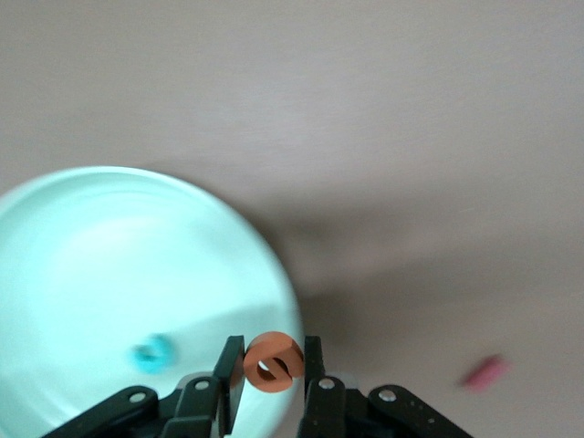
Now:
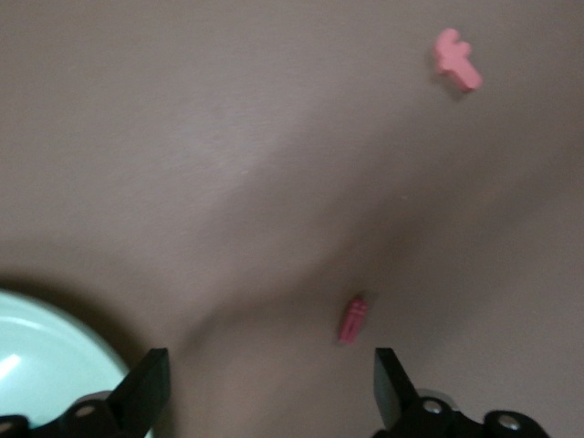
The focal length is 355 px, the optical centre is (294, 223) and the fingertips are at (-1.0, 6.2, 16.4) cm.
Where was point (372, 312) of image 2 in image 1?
[506, 372]
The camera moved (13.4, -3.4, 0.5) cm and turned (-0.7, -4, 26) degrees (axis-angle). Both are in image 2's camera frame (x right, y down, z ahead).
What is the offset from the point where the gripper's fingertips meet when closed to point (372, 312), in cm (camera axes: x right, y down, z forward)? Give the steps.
In image 1: (506, 372)
Lens distortion: small
With the camera's turn undone = (506, 372) rotated by (0.7, 4, -26) degrees = (586, 256)
Disparity in x = 586 - 372 = 214 px
Pixels from centre = 586 - 294 = 292 px
Depth = (focal length · move right - pixels from centre · move ahead) / disparity = (355 · 13.4 - 292 · 0.5) / 214 = (4757 - 146) / 214 = 4611 / 214 = 21.5 cm
Right of the camera = (x - centre x) · depth / focal length = (372 - 294) · 21.5 / 355 = 4.7 cm
Down from the camera = (y - centre y) · depth / focal length = (312 - 223) · 21.5 / 355 = 5.4 cm
From the fingertips = (right, down, depth) - fingertips = (4.7, 5.4, 21.5) - (-1.0, 6.2, 16.4) = (5.7, -0.8, 5.1) cm
Would the fingertips close on that exact spot? no
